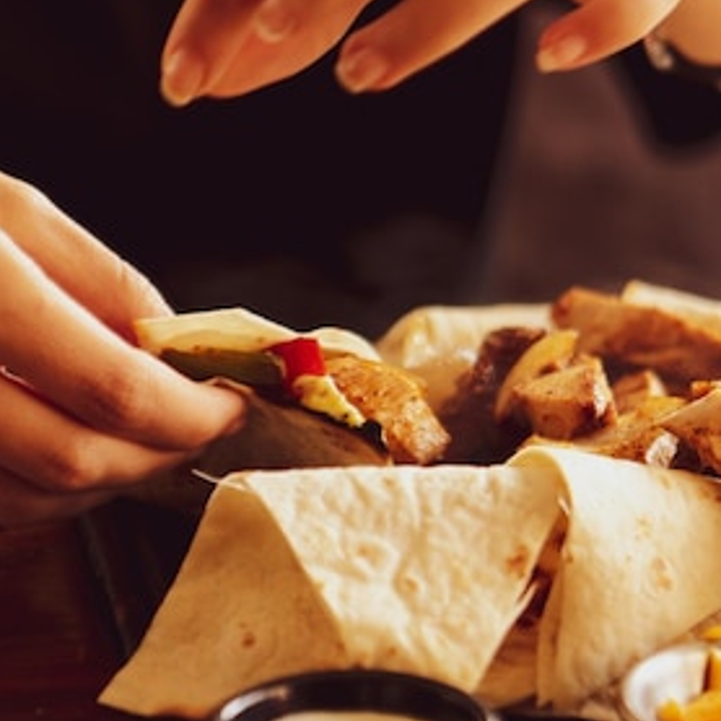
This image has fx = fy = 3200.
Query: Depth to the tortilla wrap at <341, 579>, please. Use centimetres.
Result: About 78.2 centimetres from the camera.
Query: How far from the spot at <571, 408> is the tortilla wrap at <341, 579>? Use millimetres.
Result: 123 millimetres or so.
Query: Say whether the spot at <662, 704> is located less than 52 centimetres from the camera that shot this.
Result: nope
